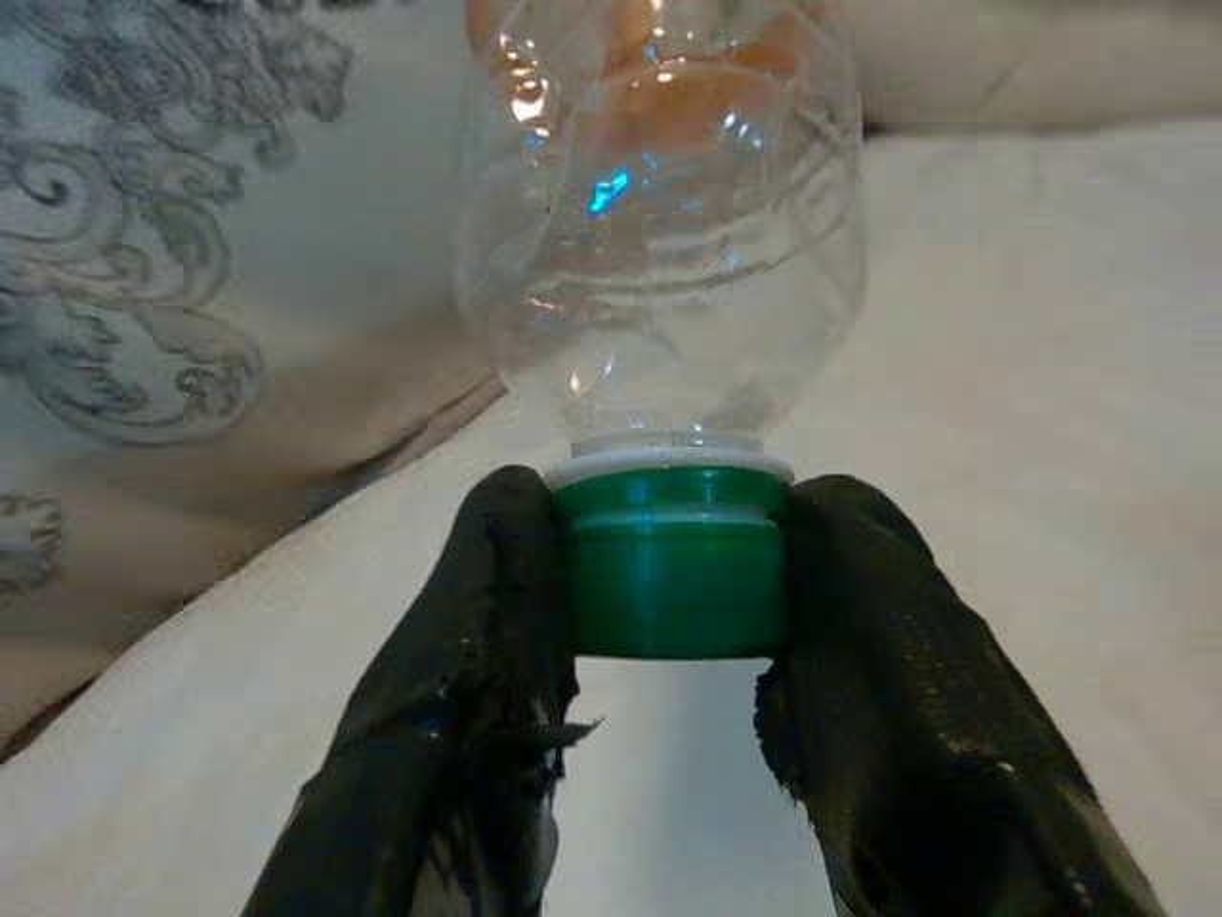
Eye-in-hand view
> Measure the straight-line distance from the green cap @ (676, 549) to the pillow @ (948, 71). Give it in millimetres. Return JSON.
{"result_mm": 1041}
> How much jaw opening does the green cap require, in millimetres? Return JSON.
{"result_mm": 24}
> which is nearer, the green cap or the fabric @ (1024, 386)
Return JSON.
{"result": "green cap"}
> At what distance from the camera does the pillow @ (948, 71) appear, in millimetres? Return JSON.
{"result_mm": 929}
